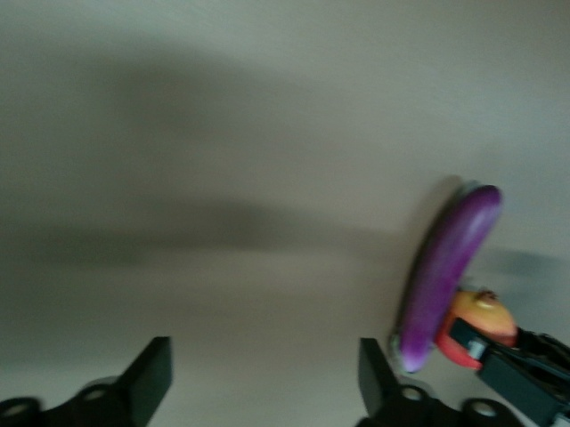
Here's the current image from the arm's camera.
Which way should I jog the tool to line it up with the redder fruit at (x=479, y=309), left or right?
Right, judging by the image.
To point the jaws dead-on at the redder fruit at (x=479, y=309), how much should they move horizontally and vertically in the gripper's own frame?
You'd move 20.1cm to the right and 4.5cm down.
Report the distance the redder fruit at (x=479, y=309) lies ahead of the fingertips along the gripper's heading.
17.4cm more.
